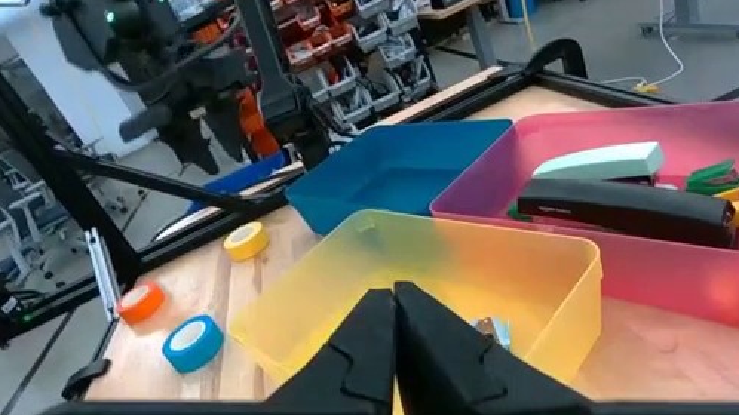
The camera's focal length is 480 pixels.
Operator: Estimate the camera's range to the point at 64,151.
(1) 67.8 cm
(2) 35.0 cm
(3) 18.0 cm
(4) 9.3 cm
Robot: 1
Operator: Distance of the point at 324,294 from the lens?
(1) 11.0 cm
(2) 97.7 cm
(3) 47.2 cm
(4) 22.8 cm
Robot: 3
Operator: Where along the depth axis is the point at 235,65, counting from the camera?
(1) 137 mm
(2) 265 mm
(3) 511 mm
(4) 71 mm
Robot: 3
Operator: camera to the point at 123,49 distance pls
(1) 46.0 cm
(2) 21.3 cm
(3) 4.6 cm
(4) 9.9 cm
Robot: 1
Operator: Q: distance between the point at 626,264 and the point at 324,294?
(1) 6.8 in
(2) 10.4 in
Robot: 2
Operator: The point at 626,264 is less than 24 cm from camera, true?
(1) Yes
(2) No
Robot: 2
